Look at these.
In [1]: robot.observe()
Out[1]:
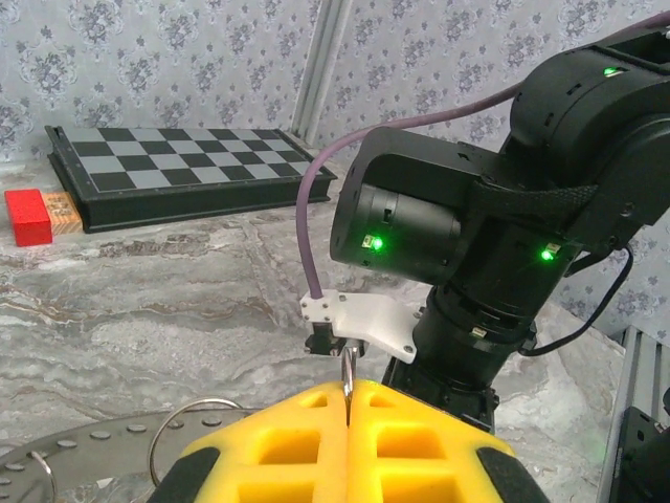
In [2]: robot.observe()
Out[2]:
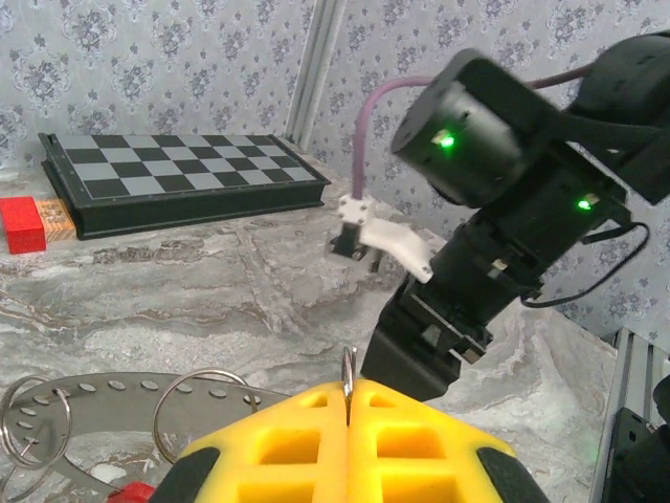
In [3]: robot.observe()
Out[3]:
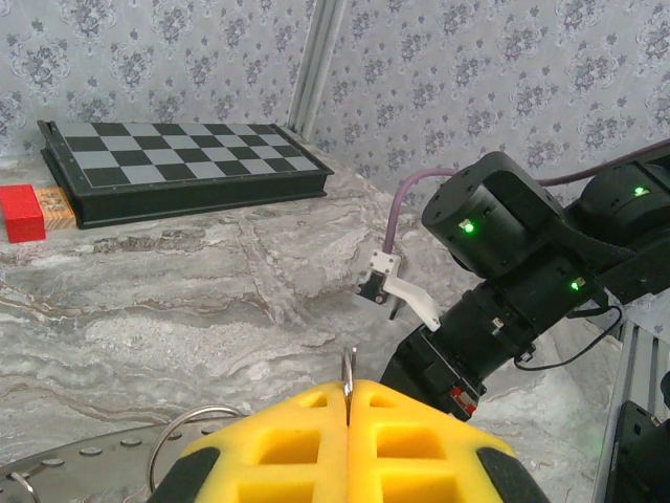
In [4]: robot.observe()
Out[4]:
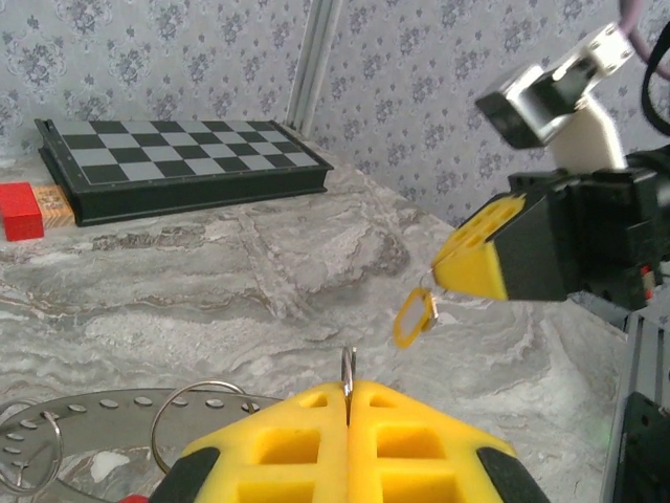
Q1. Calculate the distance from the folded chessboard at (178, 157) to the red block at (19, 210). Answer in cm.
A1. About 19.2 cm.

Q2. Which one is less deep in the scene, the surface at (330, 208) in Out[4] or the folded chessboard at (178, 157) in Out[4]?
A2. The folded chessboard at (178, 157) in Out[4].

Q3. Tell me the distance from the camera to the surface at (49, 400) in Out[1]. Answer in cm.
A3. About 29.6 cm.

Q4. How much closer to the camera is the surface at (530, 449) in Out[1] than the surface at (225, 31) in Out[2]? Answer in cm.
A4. 28.0 cm.

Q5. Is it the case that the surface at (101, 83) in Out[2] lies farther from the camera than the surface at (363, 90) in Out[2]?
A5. No.

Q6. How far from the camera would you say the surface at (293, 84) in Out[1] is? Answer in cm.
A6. About 85.5 cm.

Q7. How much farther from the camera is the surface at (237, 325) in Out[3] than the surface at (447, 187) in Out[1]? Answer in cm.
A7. 21.3 cm.

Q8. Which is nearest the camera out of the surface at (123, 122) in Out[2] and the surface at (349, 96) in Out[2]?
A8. The surface at (123, 122) in Out[2].

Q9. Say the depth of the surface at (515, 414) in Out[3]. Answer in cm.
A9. About 41.7 cm.

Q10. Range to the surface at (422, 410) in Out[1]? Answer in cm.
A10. About 7.5 cm.

